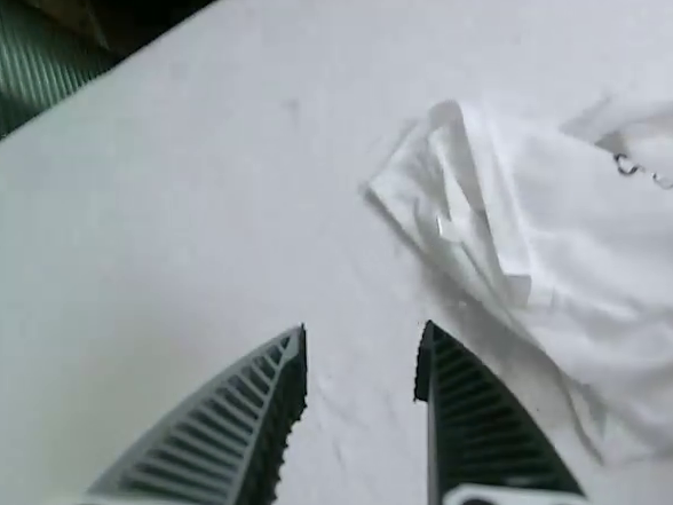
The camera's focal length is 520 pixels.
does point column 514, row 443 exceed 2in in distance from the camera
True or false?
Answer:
True.
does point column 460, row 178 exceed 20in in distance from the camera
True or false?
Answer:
False.
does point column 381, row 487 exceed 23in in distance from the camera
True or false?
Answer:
False.
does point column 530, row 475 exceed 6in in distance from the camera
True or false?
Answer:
False.
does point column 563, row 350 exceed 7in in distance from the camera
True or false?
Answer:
True.
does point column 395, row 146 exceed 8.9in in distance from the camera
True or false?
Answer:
True.
